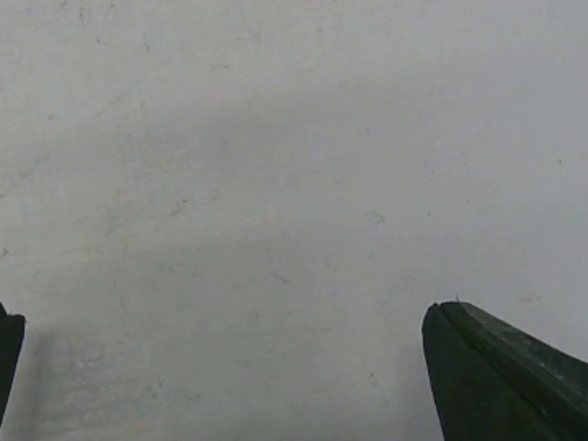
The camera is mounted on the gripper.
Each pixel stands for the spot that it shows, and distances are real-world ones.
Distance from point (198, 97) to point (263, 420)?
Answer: ~9 cm.
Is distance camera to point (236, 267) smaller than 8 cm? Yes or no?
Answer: No.
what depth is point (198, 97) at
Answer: ~20 cm.
